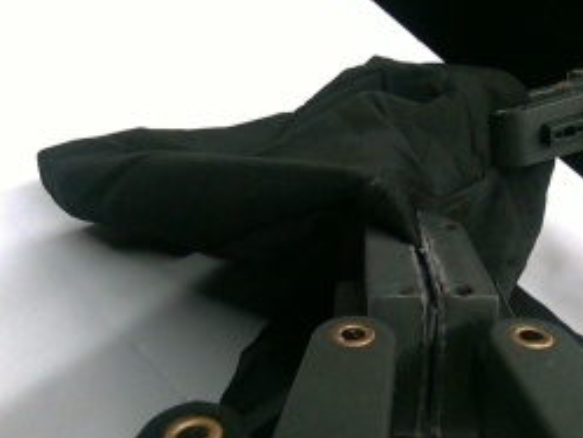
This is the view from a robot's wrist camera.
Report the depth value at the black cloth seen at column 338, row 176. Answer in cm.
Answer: The depth is 13.2 cm.
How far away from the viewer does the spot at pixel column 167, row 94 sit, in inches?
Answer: That's 10.0 in.
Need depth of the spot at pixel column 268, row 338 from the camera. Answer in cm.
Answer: Estimated at 18.3 cm.
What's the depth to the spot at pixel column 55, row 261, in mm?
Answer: I'd say 171 mm.
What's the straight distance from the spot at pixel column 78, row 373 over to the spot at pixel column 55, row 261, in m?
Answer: That's roughly 0.039 m.
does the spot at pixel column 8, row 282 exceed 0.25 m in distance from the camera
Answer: nope
